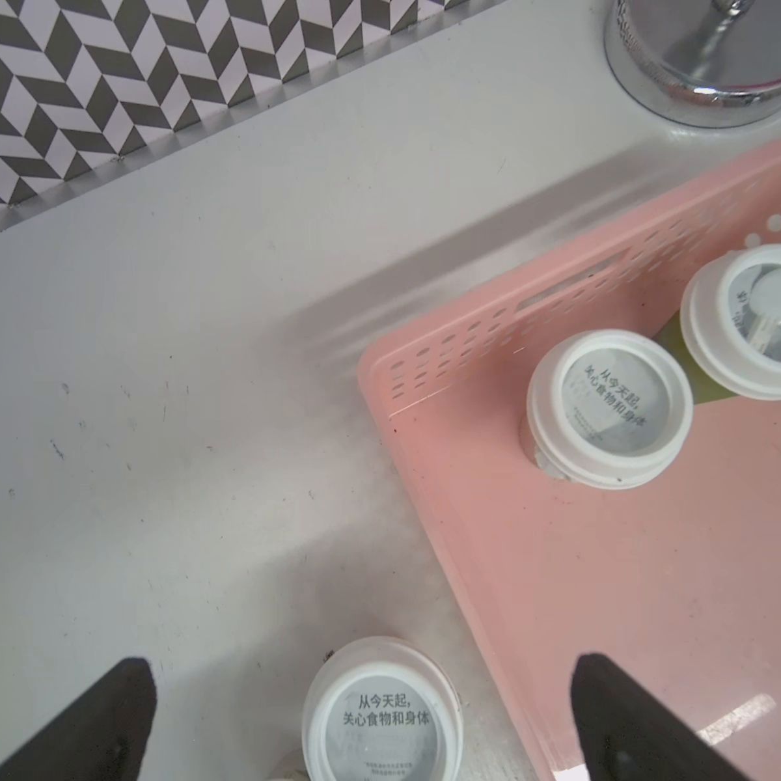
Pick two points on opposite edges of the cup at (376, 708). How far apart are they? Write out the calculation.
Actual span: about 6.9 cm
Edges: (303, 708), (460, 708)
Span in the image = 460 - 303 = 157 px
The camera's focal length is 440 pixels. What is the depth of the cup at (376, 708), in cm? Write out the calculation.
Distance = focal length * actual span / span in the image = 440 * 6.9 / 157 = 19.3 cm
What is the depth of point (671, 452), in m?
0.195
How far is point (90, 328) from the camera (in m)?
0.329
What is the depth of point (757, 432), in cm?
26.9
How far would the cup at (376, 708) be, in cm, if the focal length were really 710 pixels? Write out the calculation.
Distance = focal length * actual span / span in the image = 710 * 6.9 / 157 = 31.2 cm
